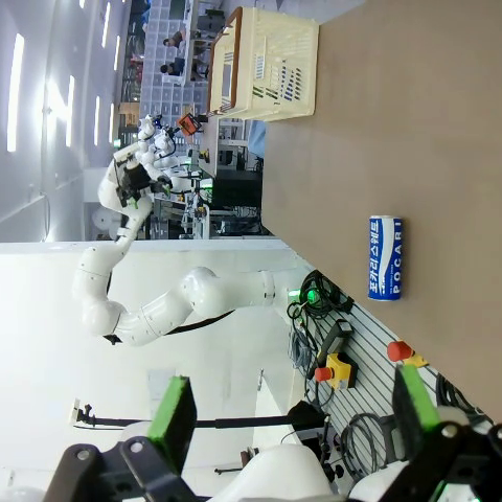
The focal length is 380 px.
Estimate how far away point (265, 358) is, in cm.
219.3
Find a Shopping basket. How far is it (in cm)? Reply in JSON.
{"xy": [266, 53], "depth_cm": 78.8}
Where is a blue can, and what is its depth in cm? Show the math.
Location: (386, 259)
Opposite edges: (384, 300), (386, 217)
Size in pixels = sqrt((386 - 384)^2 + (300 - 217)^2) = 83 px
True size ≈ 13.0 cm
Distance = focal length * true size / size in pixels = 380 * 13.0 / 83 = 59.5 cm
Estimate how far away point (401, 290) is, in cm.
58.8
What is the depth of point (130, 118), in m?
5.68
